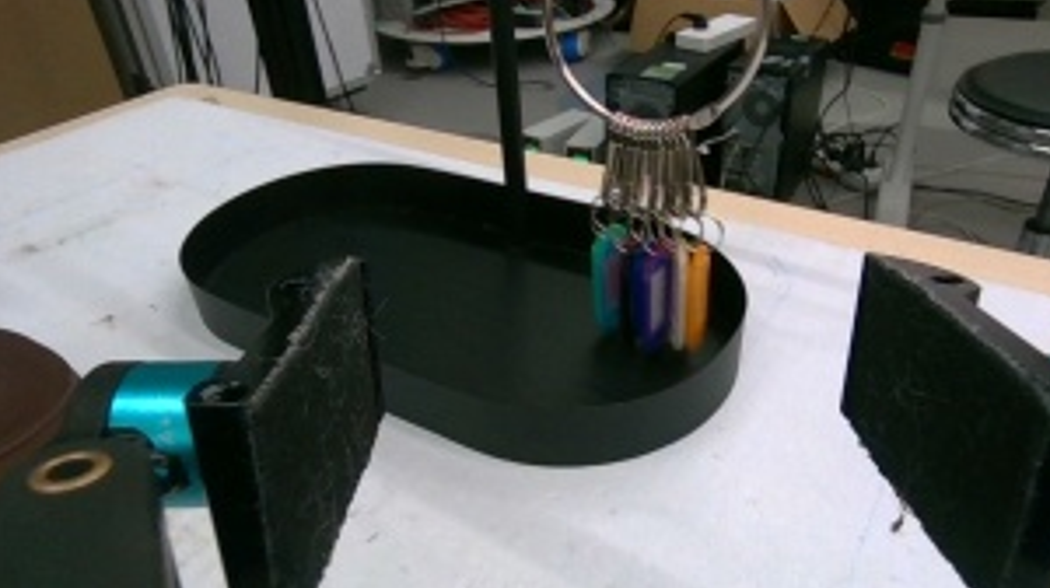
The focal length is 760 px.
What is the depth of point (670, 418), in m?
0.29
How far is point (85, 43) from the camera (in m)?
1.75
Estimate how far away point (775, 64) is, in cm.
167.2
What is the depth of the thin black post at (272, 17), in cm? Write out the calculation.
Physical size ≈ 10.0 cm
Endpoints: (252, 22), (307, 11)
Size in the image = sqrt((307 - 252)^2 + (22 - 11)^2) = 56 px
Distance = focal length * physical size / size in the image = 760 * 10.0 / 56 = 135.7 cm
